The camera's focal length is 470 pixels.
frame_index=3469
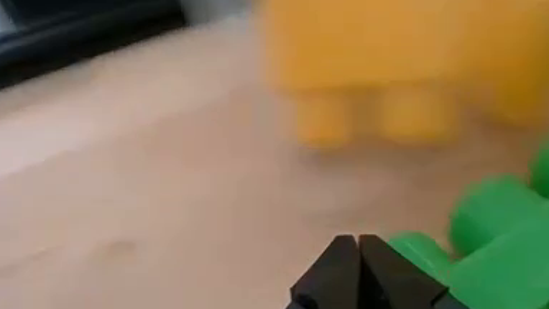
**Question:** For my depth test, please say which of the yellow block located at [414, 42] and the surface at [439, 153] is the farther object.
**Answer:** That's the surface at [439, 153].

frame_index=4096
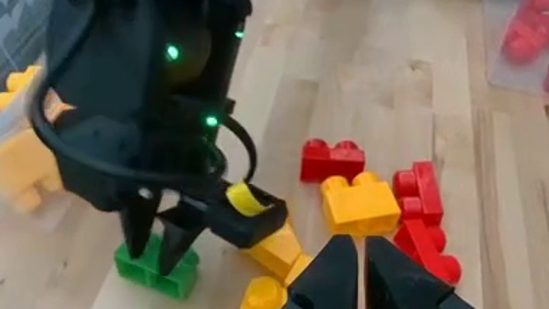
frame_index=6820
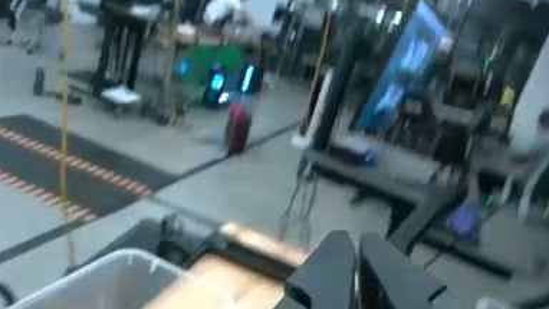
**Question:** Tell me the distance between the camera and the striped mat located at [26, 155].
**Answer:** 325.8cm or so.

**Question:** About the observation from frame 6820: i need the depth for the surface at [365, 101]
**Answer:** Somewhere near 147.6cm.

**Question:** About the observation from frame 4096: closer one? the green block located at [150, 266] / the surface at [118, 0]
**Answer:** Looks like the surface at [118, 0].

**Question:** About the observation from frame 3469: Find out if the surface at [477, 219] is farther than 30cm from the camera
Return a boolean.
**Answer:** False

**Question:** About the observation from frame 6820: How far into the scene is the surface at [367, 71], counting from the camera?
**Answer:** The camera is 149.9cm from the surface at [367, 71].

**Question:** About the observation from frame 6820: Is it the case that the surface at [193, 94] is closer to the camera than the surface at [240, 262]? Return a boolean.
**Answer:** False

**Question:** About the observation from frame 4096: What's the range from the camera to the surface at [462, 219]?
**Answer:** About 45.5cm.

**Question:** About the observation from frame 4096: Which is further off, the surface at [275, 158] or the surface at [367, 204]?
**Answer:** The surface at [275, 158] lies farther out.

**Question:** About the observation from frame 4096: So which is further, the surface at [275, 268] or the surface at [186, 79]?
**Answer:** That would be the surface at [275, 268].

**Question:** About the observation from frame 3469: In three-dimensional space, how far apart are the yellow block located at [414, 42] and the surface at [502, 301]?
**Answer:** That's roughly 8.2cm.

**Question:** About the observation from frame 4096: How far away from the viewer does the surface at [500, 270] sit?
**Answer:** Somewhere near 41.7cm.

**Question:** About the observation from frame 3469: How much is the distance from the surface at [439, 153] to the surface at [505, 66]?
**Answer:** Just about 3.8cm.

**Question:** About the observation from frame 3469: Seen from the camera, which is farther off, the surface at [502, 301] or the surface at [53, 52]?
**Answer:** I think the surface at [53, 52].

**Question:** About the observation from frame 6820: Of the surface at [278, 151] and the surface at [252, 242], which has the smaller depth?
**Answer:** That would be the surface at [252, 242].

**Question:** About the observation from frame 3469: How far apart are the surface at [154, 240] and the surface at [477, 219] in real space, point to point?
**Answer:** roughly 11.2cm

